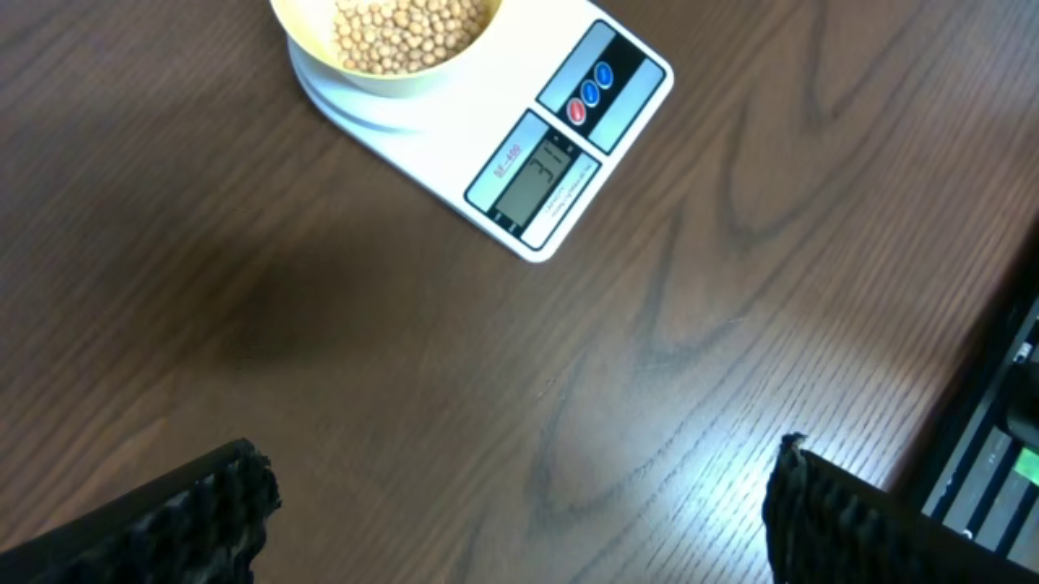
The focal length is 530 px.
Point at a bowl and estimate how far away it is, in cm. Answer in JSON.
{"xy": [377, 83], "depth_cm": 25.7}
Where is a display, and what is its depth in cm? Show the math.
Position in the image: (543, 171)
Edge pixels: (508, 218), (558, 148)
Size in pixels = √((558 − 508)² + (218 − 148)²) = 86 px
True size ≈ 5.2 cm
Depth = focal length × true size ÷ size in pixels = 530 × 5.2 ÷ 86 = 32.0 cm
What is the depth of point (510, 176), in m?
0.309
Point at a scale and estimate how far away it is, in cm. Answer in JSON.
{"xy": [510, 138], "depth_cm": 31.0}
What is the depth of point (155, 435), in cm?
30.3
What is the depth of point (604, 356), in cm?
31.8
